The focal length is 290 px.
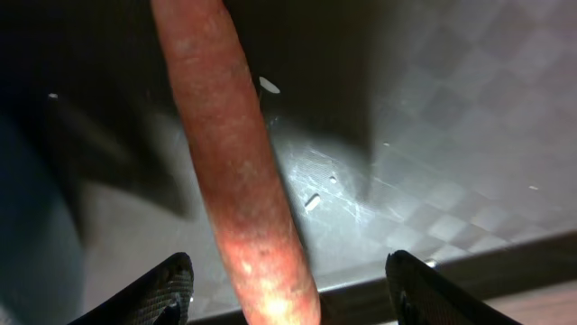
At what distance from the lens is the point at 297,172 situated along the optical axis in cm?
9.8

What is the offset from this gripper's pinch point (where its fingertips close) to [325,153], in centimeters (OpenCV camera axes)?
(1.2, -3.7, 0.0)

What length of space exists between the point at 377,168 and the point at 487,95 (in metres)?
0.039

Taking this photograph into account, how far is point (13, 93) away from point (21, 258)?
0.046 meters

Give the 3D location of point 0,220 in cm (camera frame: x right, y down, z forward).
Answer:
(-6.1, 1.2, 6.1)

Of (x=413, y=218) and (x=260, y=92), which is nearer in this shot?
(x=260, y=92)

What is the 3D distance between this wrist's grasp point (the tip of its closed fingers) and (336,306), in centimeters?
5.5

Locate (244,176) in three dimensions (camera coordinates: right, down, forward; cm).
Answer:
(-1.2, 0.3, 7.5)

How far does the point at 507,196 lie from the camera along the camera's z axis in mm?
110

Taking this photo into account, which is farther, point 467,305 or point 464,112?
point 464,112

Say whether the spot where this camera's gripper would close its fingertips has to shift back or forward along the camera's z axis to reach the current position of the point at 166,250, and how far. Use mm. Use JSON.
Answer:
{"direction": "forward", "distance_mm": 18}

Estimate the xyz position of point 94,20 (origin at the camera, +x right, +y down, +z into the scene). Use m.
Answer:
(-0.048, -0.035, 0.071)

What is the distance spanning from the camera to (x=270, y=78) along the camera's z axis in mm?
82

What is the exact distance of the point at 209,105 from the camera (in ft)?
0.216

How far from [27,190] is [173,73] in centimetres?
5.1

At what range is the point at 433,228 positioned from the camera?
4.58 inches

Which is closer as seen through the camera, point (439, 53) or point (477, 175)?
point (439, 53)

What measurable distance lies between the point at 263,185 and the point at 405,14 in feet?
0.191

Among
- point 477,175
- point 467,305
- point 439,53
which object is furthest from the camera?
point 477,175

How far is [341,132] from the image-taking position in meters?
0.092

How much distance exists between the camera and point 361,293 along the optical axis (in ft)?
0.436

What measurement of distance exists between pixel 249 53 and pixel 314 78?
0.019 meters

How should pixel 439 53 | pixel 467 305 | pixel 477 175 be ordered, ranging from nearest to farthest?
pixel 467 305
pixel 439 53
pixel 477 175

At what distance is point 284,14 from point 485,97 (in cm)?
6.6

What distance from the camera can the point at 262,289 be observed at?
89mm

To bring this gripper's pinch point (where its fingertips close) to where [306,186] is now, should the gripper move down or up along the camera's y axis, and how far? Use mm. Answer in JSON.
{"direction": "up", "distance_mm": 26}

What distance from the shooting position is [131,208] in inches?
3.99
